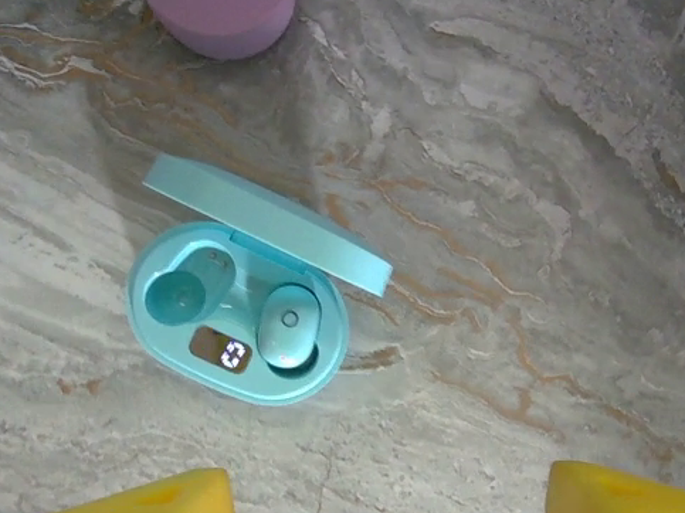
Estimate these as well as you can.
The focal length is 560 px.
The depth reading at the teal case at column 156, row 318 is 14.6cm.
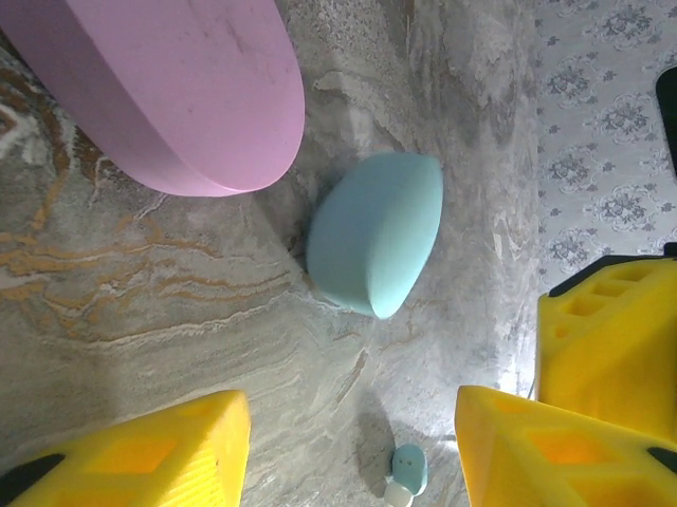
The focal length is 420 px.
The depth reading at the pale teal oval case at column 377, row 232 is 11.2cm.
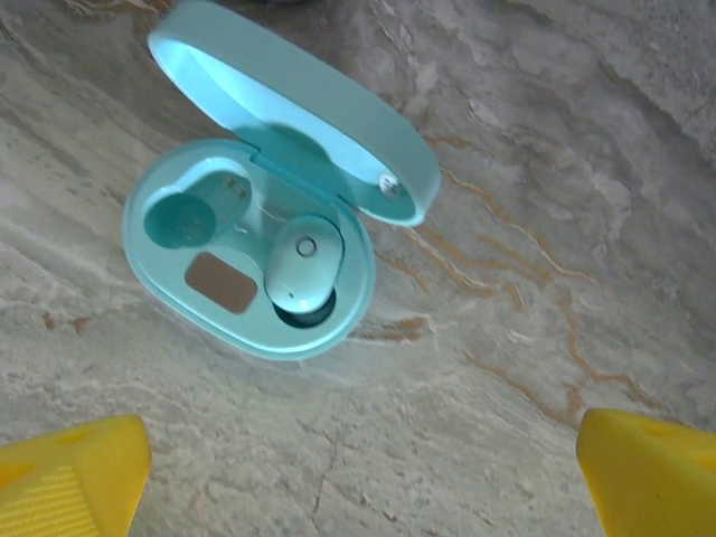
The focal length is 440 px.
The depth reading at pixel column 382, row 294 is 11.5cm.
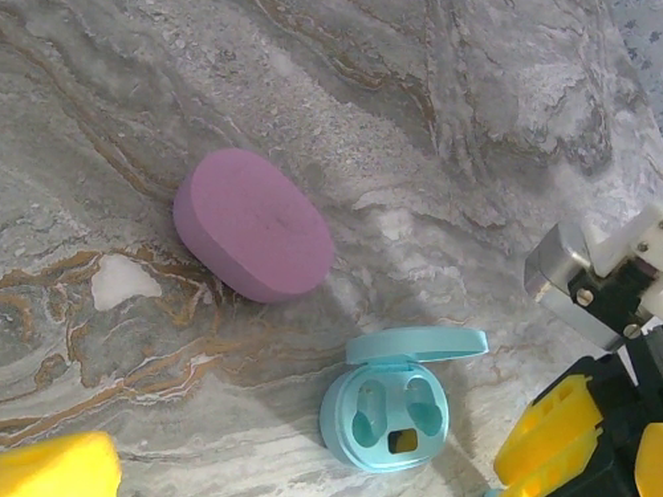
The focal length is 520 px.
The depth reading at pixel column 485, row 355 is 27.1cm.
